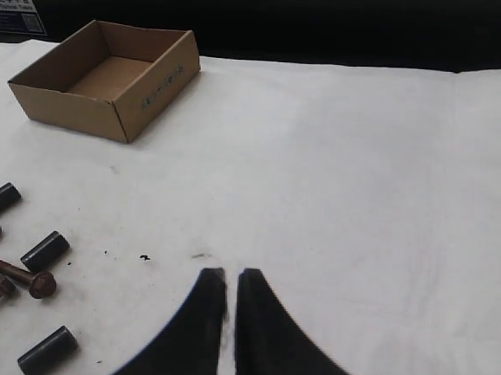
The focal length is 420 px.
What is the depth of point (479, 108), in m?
0.41
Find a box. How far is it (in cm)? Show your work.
Pixel: (148, 98)
Endpoints: (20, 72), (183, 89)
Size in pixels = √((183 − 20)² + (89 − 72)²) = 164 px
Actual size ≈ 18.2 cm
Depth = focal length × actual size ÷ size in pixels = 420 × 18.2 ÷ 164 = 46.6 cm
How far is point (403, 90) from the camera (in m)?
0.45
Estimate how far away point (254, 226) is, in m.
0.35
